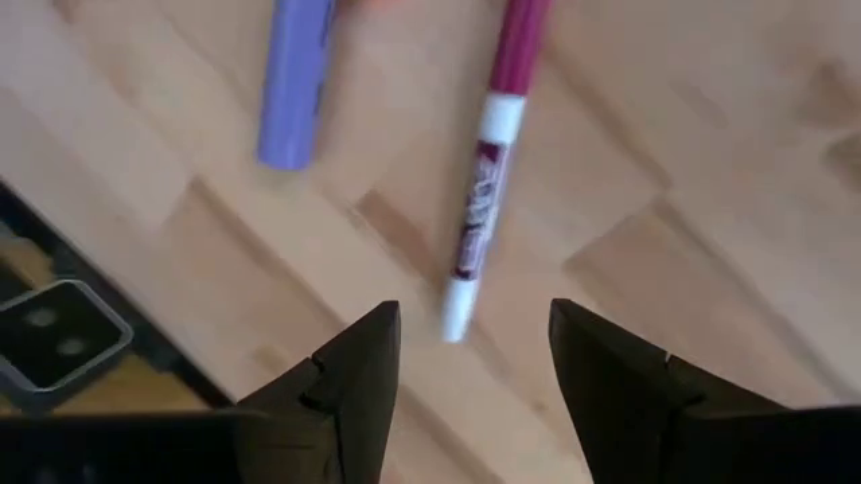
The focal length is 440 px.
If a spotlight sweeping sideways lit the purple marker at 297,81 first and then the magenta-and-white marker at 487,188, which way was it moving, right or left?
Answer:
right
Which direction, left or right from the camera's perspective, does the purple marker at 297,81 travel if someone pushes it directly toward the magenta-and-white marker at 487,188?
Answer:
right
